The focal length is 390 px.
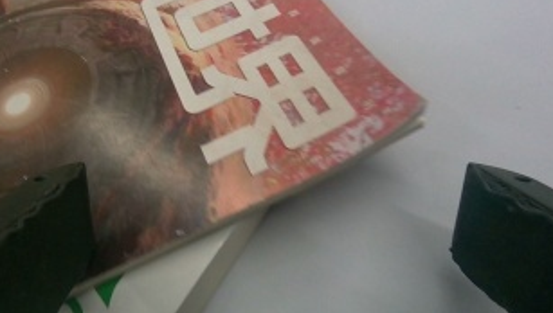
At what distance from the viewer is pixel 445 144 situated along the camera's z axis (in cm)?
12.4

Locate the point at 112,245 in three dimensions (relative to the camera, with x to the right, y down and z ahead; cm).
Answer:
(-4.0, 2.2, 9.1)

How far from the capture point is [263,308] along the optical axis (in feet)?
0.345

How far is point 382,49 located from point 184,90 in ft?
0.239

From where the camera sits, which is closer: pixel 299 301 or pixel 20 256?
pixel 20 256

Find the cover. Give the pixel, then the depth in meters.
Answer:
(126, 74), 0.124 meters

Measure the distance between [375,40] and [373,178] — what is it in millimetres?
56

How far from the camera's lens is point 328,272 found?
0.108m

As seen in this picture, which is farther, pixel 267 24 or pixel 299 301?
pixel 267 24

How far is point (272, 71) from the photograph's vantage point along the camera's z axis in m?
0.120

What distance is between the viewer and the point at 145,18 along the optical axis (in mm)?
136

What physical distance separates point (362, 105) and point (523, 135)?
5.1 centimetres

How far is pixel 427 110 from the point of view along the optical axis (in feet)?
0.428

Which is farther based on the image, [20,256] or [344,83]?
[344,83]

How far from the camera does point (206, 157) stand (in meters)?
0.108

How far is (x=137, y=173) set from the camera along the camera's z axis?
0.352 feet

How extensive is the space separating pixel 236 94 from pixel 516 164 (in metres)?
0.083

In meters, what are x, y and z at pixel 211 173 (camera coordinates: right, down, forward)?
(-0.018, 0.005, 0.106)
